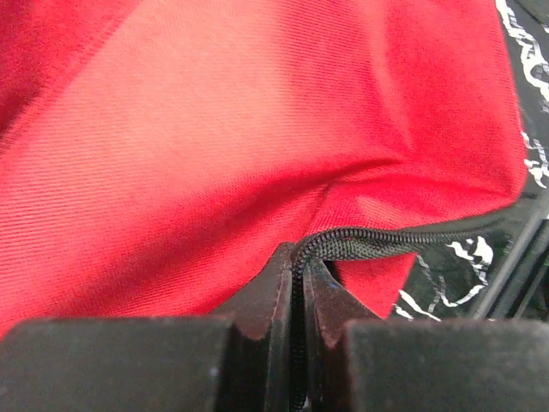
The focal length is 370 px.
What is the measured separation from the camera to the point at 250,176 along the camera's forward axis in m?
0.143

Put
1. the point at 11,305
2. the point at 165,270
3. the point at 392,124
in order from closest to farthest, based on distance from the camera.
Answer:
1. the point at 11,305
2. the point at 165,270
3. the point at 392,124

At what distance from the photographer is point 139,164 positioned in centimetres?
13.0

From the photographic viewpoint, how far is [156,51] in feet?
0.433

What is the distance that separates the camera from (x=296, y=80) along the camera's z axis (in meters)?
0.149

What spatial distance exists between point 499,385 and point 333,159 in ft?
0.435

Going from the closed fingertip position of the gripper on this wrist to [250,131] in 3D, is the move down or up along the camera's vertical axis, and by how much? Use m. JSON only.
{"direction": "up", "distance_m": 0.047}

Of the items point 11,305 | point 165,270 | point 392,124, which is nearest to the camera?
point 11,305

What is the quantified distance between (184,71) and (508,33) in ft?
0.885

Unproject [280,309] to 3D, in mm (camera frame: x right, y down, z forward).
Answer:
(2, 23, 84)

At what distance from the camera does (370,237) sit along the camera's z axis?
0.436 ft

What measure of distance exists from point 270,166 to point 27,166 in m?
0.080

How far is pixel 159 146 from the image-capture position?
0.432 ft

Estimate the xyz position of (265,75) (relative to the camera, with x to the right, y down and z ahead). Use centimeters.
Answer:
(-0.3, -5.0, 14.5)

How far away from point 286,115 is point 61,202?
8.5cm

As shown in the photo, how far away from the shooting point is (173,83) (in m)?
0.134

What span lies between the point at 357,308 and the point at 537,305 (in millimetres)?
289

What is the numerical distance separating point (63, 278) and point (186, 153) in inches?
2.25

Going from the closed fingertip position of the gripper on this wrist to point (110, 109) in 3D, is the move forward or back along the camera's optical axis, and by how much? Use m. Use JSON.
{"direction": "back", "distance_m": 0.022}

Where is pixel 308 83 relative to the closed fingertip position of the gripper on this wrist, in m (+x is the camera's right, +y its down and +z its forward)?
(0.005, -0.069, 0.002)

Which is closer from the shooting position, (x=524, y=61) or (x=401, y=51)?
(x=401, y=51)

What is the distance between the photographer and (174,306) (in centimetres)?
15.0

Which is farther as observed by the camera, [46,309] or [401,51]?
[401,51]

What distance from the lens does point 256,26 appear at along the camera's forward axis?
0.143 meters

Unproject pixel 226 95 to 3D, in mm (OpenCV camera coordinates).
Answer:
(-18, -41, 140)

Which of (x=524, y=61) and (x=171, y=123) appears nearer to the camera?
(x=171, y=123)

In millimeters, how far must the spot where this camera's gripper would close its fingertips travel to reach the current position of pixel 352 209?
29
